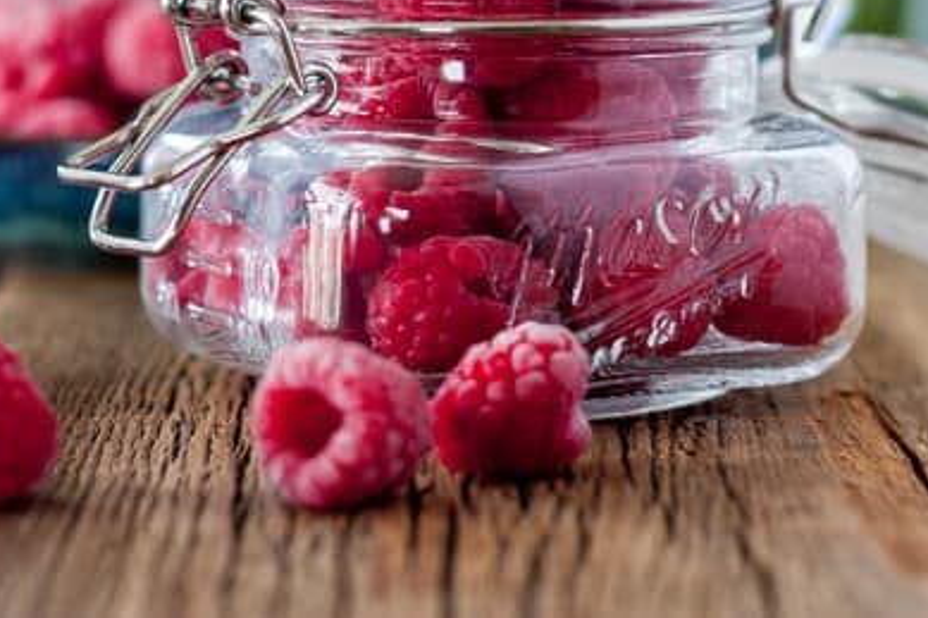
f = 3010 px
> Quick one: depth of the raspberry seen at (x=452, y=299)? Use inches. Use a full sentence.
Measured from the camera, the raspberry seen at (x=452, y=299) is 15.6 in away.
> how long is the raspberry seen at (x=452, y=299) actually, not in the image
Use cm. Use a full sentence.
Taking its longest dimension, the raspberry seen at (x=452, y=299) measures about 2.4 cm.
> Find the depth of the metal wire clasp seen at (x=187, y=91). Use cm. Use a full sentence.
The metal wire clasp seen at (x=187, y=91) appears at a camera distance of 41.7 cm.
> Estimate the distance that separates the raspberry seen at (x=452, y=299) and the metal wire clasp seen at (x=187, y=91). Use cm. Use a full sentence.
The direct distance between the raspberry seen at (x=452, y=299) and the metal wire clasp seen at (x=187, y=91) works out to 5.0 cm.
